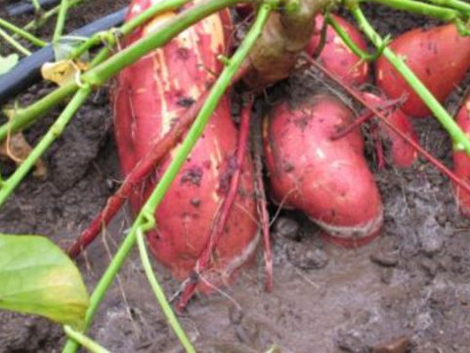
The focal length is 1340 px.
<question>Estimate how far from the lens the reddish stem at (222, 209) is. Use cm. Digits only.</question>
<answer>98.7</answer>
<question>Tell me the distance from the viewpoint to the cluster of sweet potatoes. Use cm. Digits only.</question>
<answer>104.0</answer>
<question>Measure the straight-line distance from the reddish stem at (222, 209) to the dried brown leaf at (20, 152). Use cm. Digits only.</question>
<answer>16.4</answer>
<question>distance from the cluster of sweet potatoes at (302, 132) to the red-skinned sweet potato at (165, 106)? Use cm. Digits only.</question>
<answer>11.0</answer>
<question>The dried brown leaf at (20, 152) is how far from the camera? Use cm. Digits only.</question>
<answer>101.9</answer>
